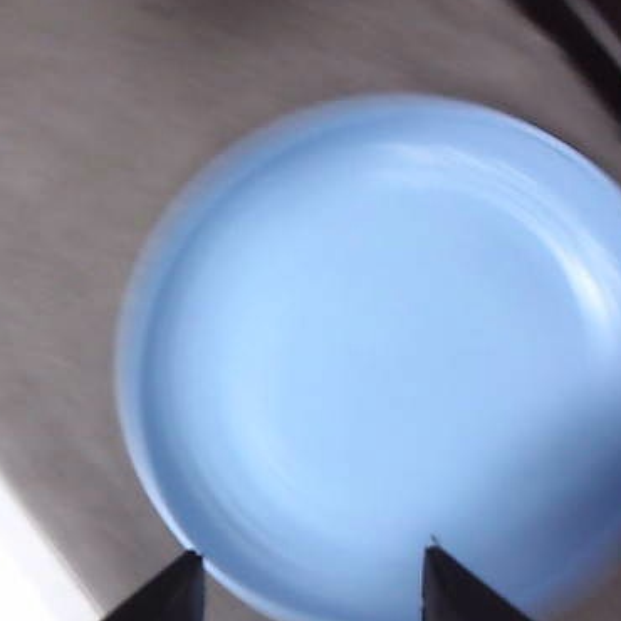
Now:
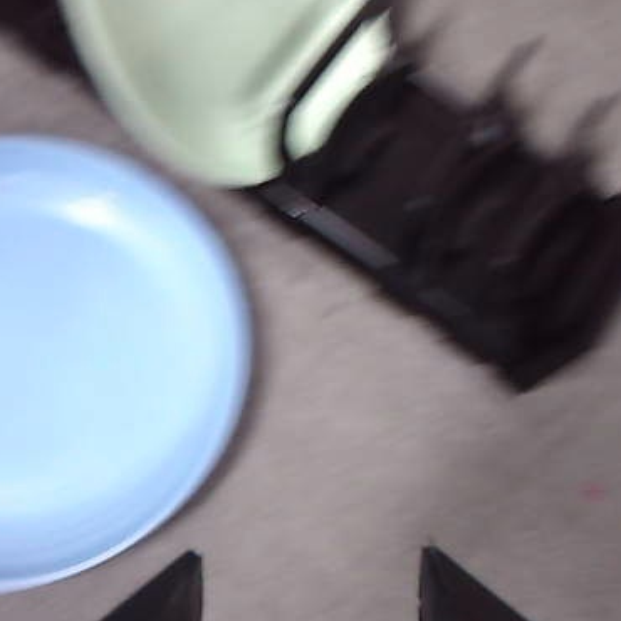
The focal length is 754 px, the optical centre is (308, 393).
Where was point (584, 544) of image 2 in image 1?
out of view
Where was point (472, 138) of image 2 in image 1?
out of view
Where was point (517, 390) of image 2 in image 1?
out of view
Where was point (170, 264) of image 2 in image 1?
[614, 296]
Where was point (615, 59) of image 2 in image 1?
out of view
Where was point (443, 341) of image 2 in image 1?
out of view
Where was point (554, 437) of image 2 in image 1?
out of view
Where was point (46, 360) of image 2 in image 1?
[431, 371]
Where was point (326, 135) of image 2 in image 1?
out of view
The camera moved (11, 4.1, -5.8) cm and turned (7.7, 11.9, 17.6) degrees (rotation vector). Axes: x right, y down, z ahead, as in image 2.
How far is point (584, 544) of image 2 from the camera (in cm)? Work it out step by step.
Match in image 1: out of view, so can't triangulate
Estimated depth: about 36.8 cm
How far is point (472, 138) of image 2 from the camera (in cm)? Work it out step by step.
Match in image 1: out of view, so can't triangulate
Estimated depth: about 39.9 cm
